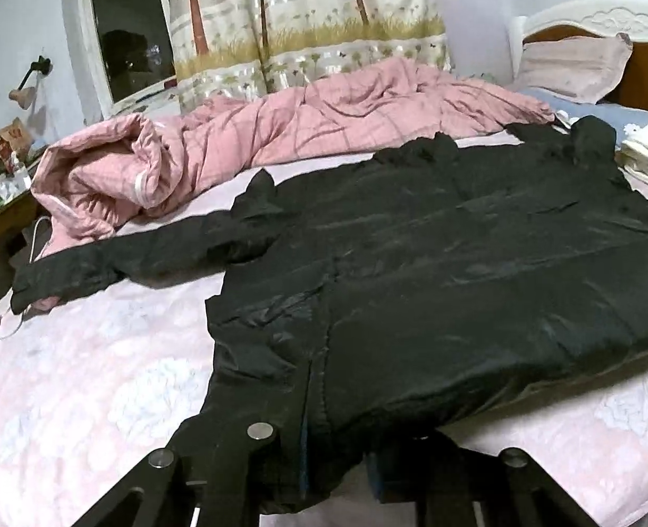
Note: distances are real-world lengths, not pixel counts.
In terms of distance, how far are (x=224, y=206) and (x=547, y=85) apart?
1070mm

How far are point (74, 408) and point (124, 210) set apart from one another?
50.9 centimetres

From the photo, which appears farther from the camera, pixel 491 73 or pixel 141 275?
pixel 491 73

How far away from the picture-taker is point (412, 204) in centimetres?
33.1

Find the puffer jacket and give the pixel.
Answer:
(439, 271)

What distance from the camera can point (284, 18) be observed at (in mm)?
1031

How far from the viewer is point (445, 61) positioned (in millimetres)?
1216

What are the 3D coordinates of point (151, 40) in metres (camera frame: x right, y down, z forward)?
(-0.874, -1.151, 1.184)

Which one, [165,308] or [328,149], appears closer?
[165,308]

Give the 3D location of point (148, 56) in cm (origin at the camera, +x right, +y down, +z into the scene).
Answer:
(-89.3, -107.2, 122.7)

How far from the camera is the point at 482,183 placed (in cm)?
36.2

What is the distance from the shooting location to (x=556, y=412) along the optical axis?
131mm

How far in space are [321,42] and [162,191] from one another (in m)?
0.971

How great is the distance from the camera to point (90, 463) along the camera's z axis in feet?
0.481

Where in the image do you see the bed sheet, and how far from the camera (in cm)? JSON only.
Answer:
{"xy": [86, 382], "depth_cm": 21.7}

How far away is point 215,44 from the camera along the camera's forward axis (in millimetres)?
1015

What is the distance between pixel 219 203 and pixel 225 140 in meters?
0.205

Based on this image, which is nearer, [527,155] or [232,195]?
[527,155]

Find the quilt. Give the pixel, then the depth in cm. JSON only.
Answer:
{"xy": [239, 144], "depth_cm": 69.7}

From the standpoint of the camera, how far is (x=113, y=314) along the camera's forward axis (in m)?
0.313
